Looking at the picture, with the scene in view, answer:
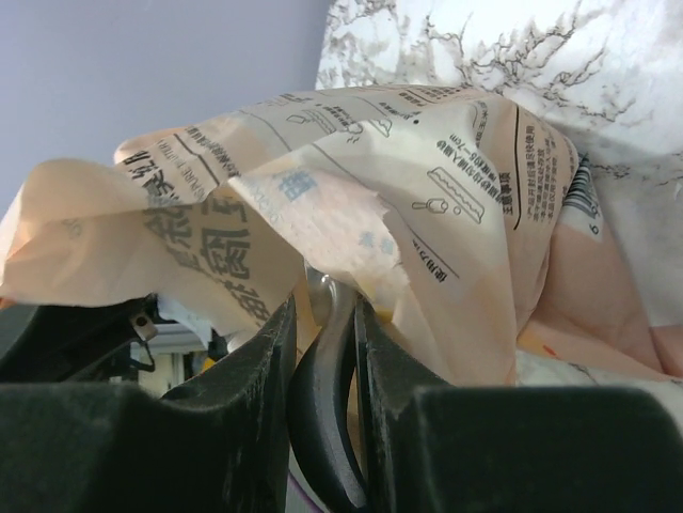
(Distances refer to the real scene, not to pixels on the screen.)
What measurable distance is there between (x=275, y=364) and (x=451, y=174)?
0.11 meters

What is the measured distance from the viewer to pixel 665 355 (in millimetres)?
174

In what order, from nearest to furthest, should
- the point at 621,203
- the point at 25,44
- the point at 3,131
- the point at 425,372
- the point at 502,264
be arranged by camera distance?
the point at 425,372
the point at 502,264
the point at 621,203
the point at 25,44
the point at 3,131

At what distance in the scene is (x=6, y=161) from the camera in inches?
20.89

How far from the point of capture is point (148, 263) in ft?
0.60

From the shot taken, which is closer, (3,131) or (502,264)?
(502,264)

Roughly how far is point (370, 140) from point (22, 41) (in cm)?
51.9

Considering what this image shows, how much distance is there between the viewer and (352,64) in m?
0.46

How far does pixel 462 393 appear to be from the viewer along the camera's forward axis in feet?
0.11

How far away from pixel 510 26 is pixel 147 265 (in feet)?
0.81

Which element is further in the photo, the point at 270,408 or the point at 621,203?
the point at 621,203

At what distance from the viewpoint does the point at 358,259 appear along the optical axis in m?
0.14

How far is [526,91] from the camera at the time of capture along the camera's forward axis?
24.1cm

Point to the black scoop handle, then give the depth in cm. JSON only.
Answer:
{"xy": [326, 397], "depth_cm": 10.7}

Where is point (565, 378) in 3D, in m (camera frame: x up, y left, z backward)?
(-0.063, -0.116, -0.218)

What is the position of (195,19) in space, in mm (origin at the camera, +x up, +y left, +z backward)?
(296, 184, -514)

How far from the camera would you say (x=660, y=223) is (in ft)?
0.58

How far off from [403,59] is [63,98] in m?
0.43
